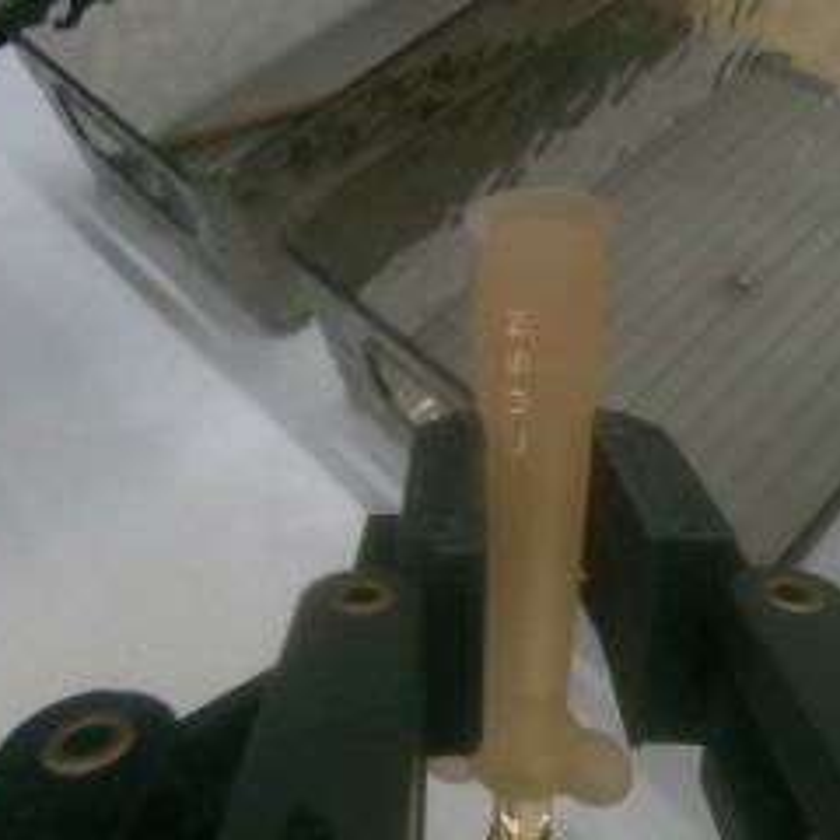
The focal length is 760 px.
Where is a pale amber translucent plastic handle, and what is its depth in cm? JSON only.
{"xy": [544, 229], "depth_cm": 9.0}
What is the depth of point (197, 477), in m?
0.26
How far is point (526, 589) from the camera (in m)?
0.09
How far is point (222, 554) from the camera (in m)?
0.24
